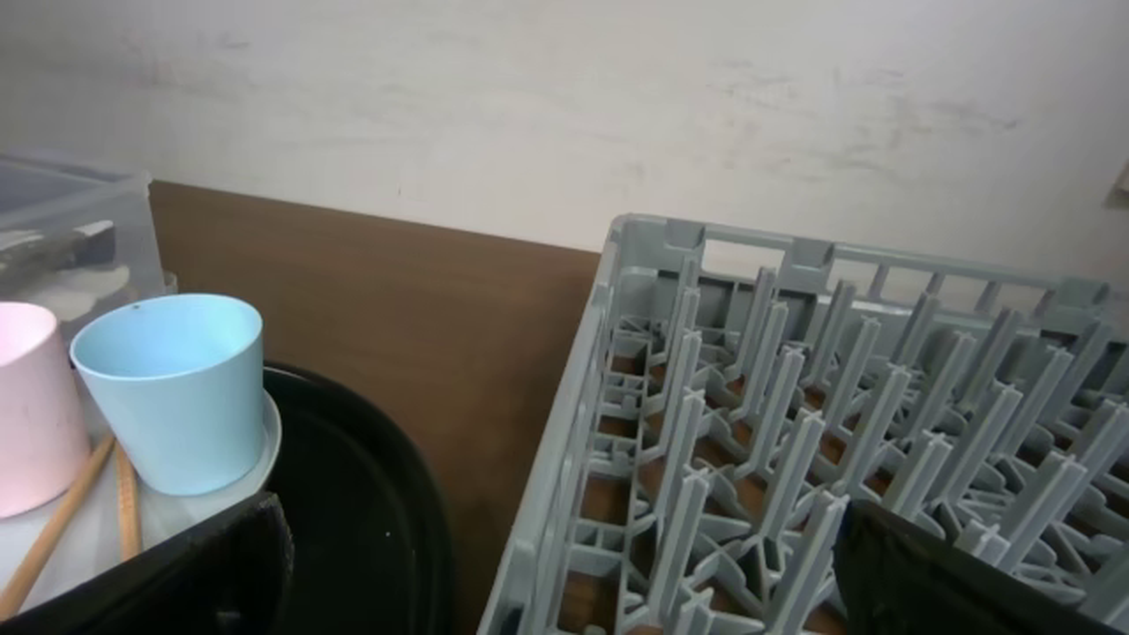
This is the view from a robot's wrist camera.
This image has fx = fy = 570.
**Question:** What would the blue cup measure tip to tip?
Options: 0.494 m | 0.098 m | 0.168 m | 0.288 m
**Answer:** 0.098 m

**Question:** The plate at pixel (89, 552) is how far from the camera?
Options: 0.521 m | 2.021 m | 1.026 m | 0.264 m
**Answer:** 0.264 m

